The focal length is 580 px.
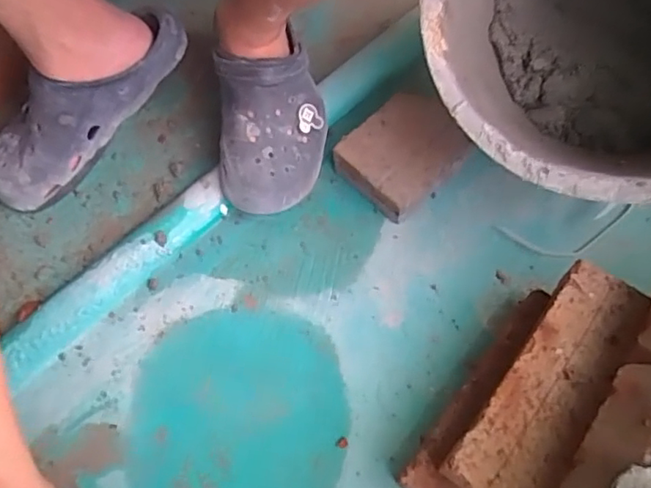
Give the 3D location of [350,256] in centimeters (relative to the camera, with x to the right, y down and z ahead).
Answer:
(2.7, 1.4, 60.9)

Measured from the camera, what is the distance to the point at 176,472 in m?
0.525

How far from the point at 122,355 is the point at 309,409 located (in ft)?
0.634

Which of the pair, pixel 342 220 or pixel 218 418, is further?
pixel 342 220

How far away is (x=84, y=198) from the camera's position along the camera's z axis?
637 mm

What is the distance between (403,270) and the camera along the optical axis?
0.601 metres

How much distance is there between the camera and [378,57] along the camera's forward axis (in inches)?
26.28

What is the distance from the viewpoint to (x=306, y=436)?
0.534 metres

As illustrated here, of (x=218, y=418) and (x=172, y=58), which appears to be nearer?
(x=218, y=418)

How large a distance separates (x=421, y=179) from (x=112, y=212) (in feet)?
1.105

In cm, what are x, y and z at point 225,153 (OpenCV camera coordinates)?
(-10.2, -9.2, 58.8)

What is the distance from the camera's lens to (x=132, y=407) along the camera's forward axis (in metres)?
0.551

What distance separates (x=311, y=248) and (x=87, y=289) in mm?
229

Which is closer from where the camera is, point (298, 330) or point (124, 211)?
point (298, 330)

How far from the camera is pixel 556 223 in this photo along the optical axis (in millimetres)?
619

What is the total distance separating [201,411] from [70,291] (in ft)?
0.575

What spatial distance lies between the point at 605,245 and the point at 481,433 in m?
0.295

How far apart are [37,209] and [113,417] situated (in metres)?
0.245

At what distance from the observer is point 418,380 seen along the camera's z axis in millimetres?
551

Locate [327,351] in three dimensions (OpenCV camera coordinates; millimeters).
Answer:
(2, 106, 567)

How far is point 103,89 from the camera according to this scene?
58.9cm
